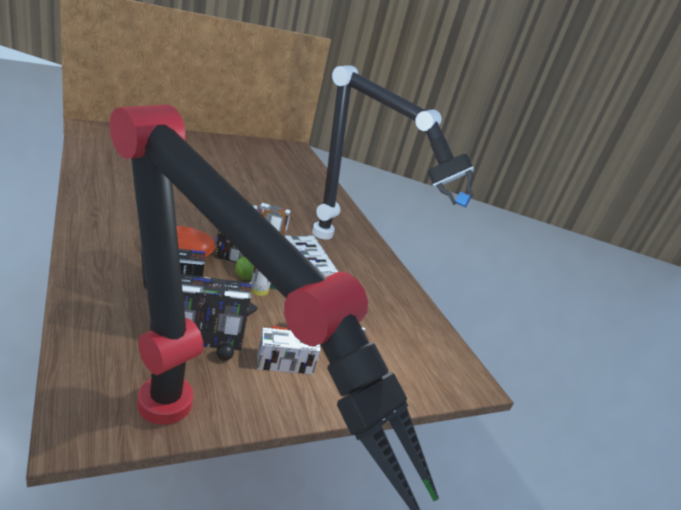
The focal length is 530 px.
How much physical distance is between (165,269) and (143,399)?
289 mm

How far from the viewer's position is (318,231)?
5.827ft

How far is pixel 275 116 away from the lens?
2459 millimetres

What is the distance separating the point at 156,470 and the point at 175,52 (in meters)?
1.592

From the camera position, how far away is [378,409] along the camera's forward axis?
0.666m

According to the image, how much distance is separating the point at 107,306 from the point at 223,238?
0.374m

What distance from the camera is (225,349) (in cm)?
117.8

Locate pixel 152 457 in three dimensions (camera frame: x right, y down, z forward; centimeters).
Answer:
(-33.9, 36.6, 95.3)

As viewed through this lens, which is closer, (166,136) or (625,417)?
(166,136)

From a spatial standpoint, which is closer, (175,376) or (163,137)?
(163,137)

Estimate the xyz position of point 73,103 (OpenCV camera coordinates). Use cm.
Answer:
(-107.2, -61.1, 212.3)

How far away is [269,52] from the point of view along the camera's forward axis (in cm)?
228.7

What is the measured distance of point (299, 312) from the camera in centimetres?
69.6

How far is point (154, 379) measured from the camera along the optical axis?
990 millimetres

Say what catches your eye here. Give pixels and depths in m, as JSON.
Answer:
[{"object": "ball", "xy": [225, 351], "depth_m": 1.177}, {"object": "box", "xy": [285, 353], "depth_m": 1.184}]

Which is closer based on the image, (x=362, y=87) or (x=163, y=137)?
(x=163, y=137)

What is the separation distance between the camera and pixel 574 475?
212.8 centimetres

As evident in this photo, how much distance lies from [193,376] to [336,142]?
0.856 m
